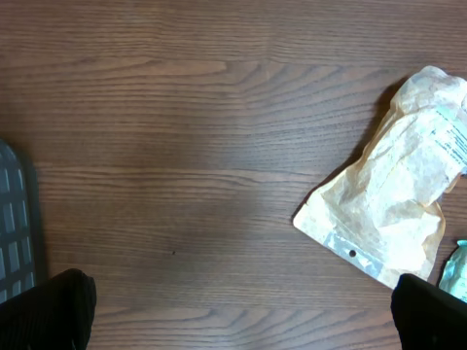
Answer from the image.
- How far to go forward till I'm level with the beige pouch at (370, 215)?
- In the gripper's forward direction, the gap from the tips to the beige pouch at (370, 215) measures 208 mm.
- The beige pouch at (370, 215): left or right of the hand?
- With the gripper as reference, the beige pouch at (370, 215) sits to the right.
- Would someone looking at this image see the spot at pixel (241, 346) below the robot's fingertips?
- Yes.
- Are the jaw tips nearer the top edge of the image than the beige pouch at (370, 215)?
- No.
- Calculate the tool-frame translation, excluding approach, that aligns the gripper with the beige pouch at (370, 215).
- To center the beige pouch at (370, 215) on the tool axis, the gripper moves 136 mm right and 111 mm down.
